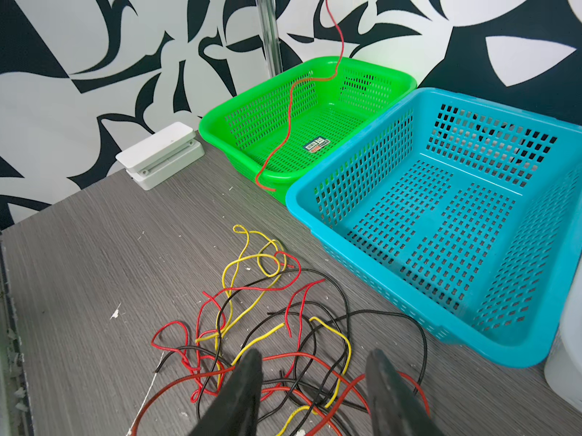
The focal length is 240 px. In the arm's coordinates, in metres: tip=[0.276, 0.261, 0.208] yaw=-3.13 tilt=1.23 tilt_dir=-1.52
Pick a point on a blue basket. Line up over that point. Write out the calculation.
Blue basket: at (449, 205)
Where the gripper would land: (338, 426)
Error right in the picture ≈ 0.186 m
Error up in the picture ≈ 0.257 m
Picture right, in the arm's axes = (cos(yaw), sin(yaw)) = (cos(-3.13), sin(-3.13)) = (-1.000, -0.012)
Picture up, in the arm's axes = (-sin(yaw), cos(yaw)) = (0.012, -1.000)
Move = error right × picture right + error up × picture up = 0.186 × (-1.000, -0.012) + 0.257 × (0.012, -1.000) = (-0.183, -0.259) m
New position = tip + move = (0.276, 0.261) + (-0.183, -0.259) = (0.093, 0.002) m
Distance to move = √((-0.183)² + (-0.259)²) = 0.317 m
Lined up before moving (within 0.02 m)? 0.317 ≥ 0.02, so no
